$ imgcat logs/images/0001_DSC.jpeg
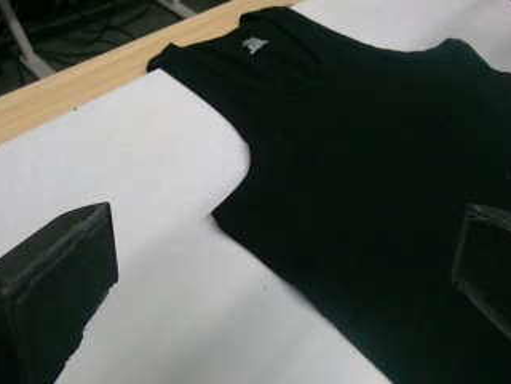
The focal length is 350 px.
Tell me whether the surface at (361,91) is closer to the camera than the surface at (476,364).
no
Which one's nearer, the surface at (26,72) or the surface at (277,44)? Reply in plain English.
Closer: the surface at (277,44)
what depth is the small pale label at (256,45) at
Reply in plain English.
I'd say 41.3 cm.
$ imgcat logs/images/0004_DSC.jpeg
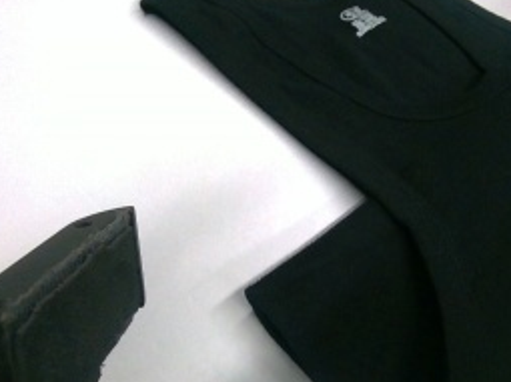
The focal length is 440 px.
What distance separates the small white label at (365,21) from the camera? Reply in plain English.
About 27.0 cm.
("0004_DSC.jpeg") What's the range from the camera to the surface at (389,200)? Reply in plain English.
The camera is 18.6 cm from the surface at (389,200).
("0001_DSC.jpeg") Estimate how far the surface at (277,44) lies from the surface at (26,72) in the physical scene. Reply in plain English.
They're about 145.2 cm apart.
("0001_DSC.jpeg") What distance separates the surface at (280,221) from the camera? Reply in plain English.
Around 26.7 cm.
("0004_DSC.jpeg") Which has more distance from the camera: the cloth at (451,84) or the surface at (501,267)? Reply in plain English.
The cloth at (451,84) is farther.
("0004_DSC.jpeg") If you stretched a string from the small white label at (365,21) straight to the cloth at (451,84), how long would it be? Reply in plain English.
Roughly 6.9 cm.
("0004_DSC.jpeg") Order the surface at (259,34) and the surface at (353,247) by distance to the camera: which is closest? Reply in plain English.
That would be the surface at (353,247).
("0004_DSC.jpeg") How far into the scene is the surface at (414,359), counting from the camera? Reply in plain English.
About 14.6 cm from the camera.
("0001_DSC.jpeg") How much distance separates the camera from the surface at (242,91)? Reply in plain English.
Somewhere near 35.8 cm.
